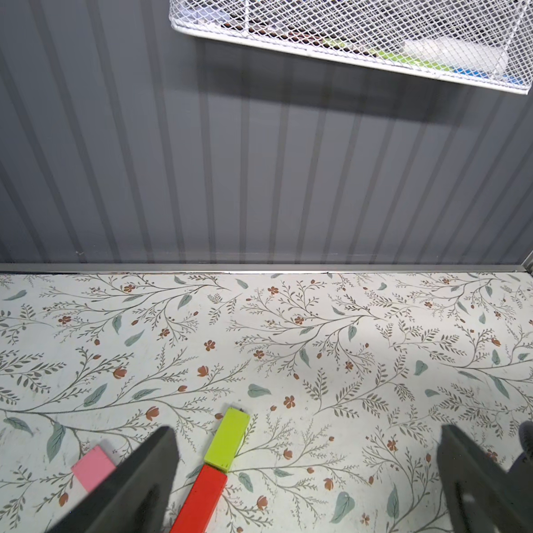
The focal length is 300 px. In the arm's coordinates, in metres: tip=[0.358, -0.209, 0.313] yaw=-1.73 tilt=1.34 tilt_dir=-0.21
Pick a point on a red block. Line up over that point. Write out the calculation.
Red block: pixel (196, 513)
Spot straight below the gripper: below the picture
Gap right in the picture ≈ -0.059 m
Gap up in the picture ≈ 0.041 m
Picture right, in the arm's axes = (cos(yaw), sin(yaw)) = (cos(-1.73), sin(-1.73)) = (-0.159, -0.987)
Picture up, in the arm's axes = (-sin(yaw), cos(yaw)) = (0.987, -0.159)
Move = gap right × picture right + gap up × picture up = -0.059 × (-0.159, -0.987) + 0.041 × (0.987, -0.159) = (0.050, 0.052) m
Goal = tip + move = (0.358, -0.209) + (0.050, 0.052) = (0.408, -0.157) m
Length of the move = √(0.050² + 0.052²) = 0.072 m
Already lined up (within 0.02 m)? 0.072 ≥ 0.02, so no
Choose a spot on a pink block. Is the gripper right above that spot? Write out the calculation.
Pink block: pixel (94, 466)
Spot straight below the gripper: below the picture
Gap right in the picture ≈ -0.172 m
Gap up in the picture ≈ 0.076 m
Picture right, in the arm's axes = (cos(yaw), sin(yaw)) = (cos(-1.73), sin(-1.73)) = (-0.159, -0.987)
Picture up, in the arm's axes = (-sin(yaw), cos(yaw)) = (0.987, -0.159)
Move = gap right × picture right + gap up × picture up = -0.172 × (-0.159, -0.987) + 0.076 × (0.987, -0.159) = (0.102, 0.158) m
Goal = tip + move = (0.358, -0.209) + (0.102, 0.158) = (0.460, -0.051) m
Length of the move = √(0.102² + 0.158²) = 0.188 m
Lined up (within 0.02 m)? 0.188 ≥ 0.02, so no
